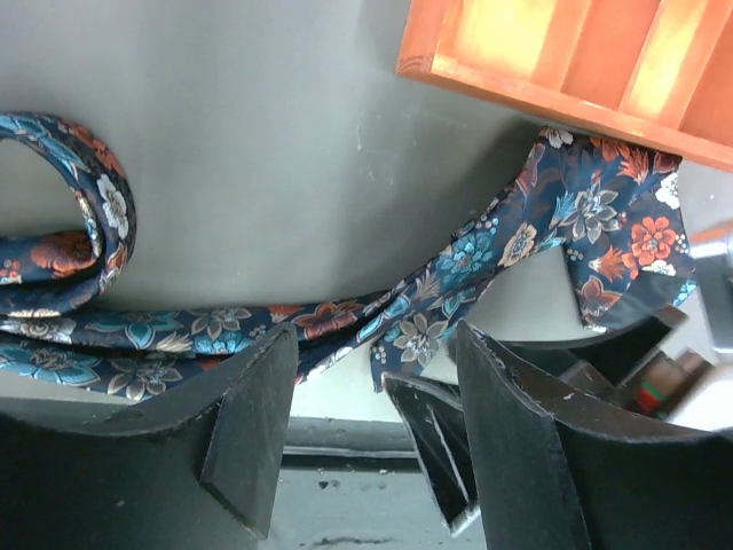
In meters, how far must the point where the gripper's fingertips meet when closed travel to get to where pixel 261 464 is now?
0.057

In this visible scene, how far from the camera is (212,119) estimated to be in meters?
0.200

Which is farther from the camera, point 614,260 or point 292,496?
point 292,496

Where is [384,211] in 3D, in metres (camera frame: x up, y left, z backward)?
(0.034, -0.006, -0.235)

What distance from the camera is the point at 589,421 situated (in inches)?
2.76

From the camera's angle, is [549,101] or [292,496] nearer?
[549,101]

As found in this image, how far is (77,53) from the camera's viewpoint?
17.9cm

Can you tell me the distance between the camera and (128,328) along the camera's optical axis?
0.199 meters

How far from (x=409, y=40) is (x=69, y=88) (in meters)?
0.145

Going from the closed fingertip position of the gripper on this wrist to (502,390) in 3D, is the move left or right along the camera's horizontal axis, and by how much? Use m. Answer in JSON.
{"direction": "right", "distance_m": 0.026}

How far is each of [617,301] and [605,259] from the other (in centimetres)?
3.5

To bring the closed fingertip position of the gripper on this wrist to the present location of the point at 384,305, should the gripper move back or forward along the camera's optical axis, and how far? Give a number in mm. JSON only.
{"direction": "forward", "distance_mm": 67}

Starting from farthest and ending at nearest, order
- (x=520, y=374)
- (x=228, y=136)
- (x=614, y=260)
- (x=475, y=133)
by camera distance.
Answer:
(x=614, y=260)
(x=475, y=133)
(x=228, y=136)
(x=520, y=374)

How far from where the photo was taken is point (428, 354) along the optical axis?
26.5 cm

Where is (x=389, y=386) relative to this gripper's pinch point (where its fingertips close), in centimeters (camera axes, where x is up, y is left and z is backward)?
(-3.9, -0.8, -8.6)

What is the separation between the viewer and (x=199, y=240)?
8.58 inches

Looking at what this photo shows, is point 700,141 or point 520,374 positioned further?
point 700,141

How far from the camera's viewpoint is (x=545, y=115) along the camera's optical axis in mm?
216

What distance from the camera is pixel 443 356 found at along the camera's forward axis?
0.279m

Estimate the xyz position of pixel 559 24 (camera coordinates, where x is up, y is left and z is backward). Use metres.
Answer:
(0.123, -0.091, -0.216)

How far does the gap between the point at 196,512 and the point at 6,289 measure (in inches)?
6.68

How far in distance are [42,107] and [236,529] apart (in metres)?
0.188

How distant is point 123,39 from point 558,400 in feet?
0.678

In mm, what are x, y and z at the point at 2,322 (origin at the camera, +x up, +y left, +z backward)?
(-19, 149, -179)

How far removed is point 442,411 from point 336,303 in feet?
0.262

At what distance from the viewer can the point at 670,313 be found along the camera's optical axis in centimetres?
18.7

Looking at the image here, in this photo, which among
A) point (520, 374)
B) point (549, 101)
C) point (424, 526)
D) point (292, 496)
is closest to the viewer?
point (520, 374)
